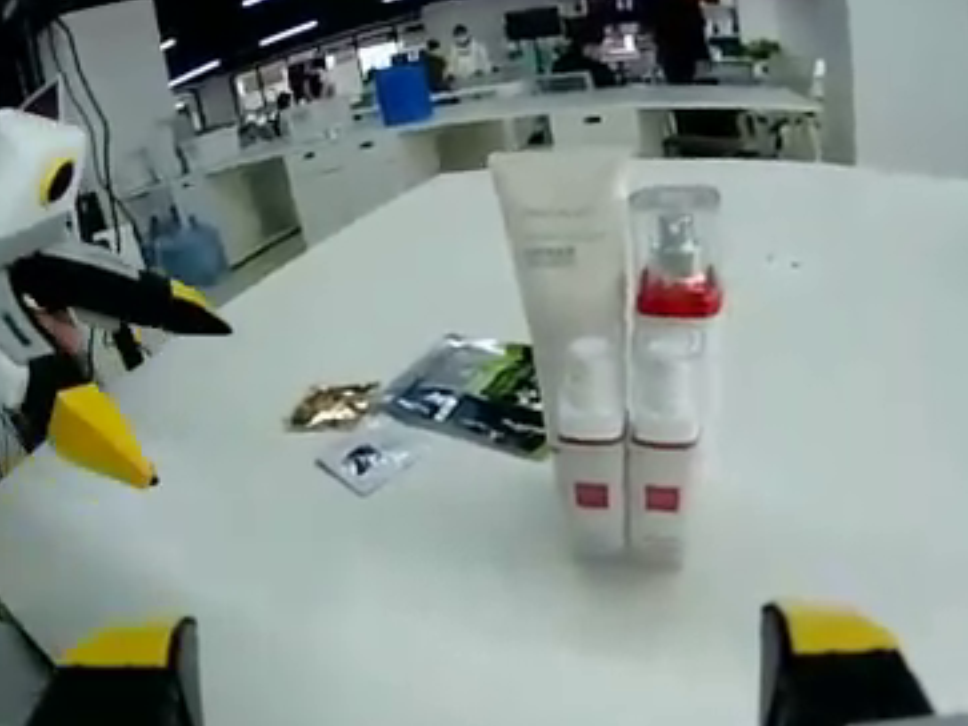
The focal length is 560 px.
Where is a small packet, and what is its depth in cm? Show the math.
Pixel: (380, 452)
Edge pixels: (340, 476), (409, 435)
Span in pixels = sqrt((409 - 340)^2 + (476 - 435)^2) = 80 px
Physical span: about 5.5 cm
Distance = focal length * physical span / span in pixels = 560 * 5.5 / 80 = 38.5 cm
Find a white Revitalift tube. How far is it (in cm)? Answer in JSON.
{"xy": [564, 196], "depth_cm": 22.9}
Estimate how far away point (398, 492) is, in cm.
33.6
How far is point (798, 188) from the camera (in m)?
0.763
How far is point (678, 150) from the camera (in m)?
3.102
